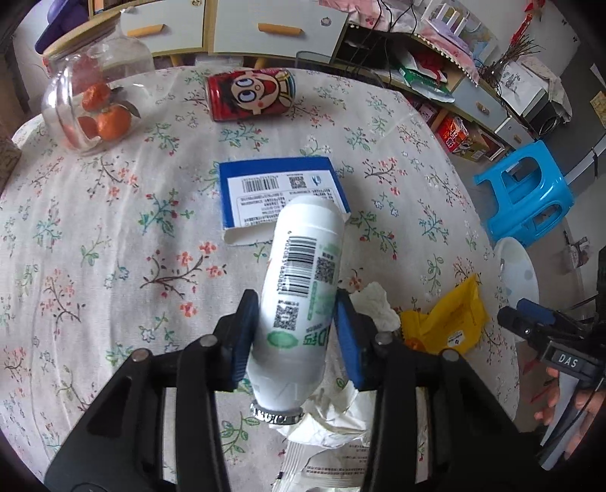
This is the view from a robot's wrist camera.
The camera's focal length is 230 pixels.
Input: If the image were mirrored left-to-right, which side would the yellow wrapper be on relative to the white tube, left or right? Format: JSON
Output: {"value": "left"}
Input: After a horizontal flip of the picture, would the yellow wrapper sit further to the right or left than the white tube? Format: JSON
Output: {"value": "left"}
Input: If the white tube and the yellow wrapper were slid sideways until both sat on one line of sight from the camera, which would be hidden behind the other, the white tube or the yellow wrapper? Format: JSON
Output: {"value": "the yellow wrapper"}
